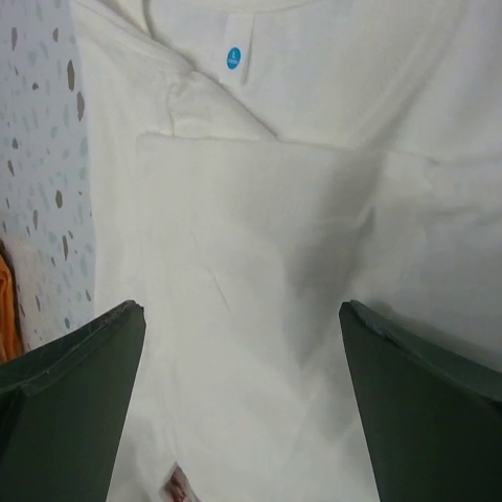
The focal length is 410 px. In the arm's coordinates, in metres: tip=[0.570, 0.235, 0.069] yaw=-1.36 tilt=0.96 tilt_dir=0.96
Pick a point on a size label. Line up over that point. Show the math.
Size label: pixel (233, 56)
Where the gripper would land: (305, 284)
Gap right in the picture ≈ -0.037 m
Gap up in the picture ≈ 0.095 m
Picture right, in the arm's axes = (cos(yaw), sin(yaw)) = (cos(-1.36), sin(-1.36)) = (0.209, -0.978)
Picture up, in the arm's axes = (-sin(yaw), cos(yaw)) = (0.978, 0.209)
Move = gap right × picture right + gap up × picture up = -0.037 × (0.209, -0.978) + 0.095 × (0.978, 0.209) = (0.085, 0.056) m
New position = tip + move = (0.570, 0.235) + (0.085, 0.056) = (0.655, 0.291) m
Distance to move = √(0.085² + 0.056²) = 0.102 m
Already lined up (within 0.02 m)? 0.102 ≥ 0.02, so no
